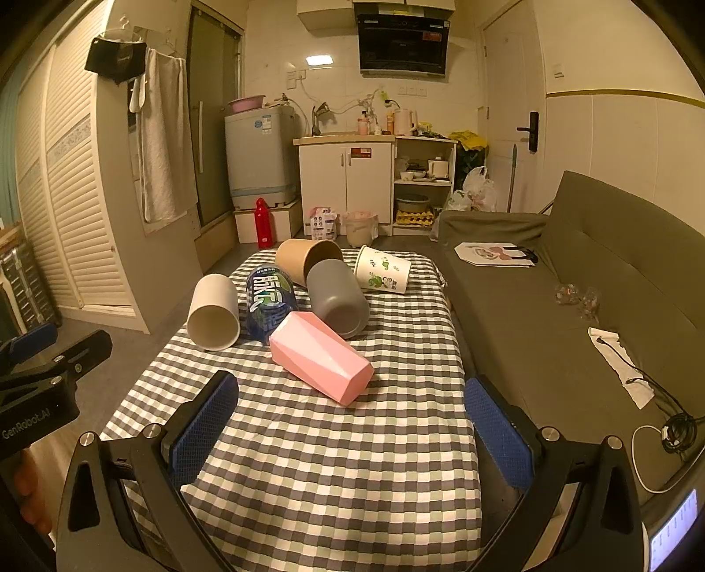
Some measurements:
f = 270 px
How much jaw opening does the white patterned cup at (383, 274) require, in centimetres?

Roughly 8.2 centimetres.

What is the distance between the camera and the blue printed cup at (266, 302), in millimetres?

Roughly 303 millimetres.

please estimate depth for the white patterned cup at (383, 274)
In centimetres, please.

Roughly 40.9 centimetres.

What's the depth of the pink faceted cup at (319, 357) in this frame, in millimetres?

Roughly 247 millimetres.

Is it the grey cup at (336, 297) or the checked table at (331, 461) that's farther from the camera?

The grey cup.

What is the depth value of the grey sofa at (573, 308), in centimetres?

Roughly 70.4 centimetres.

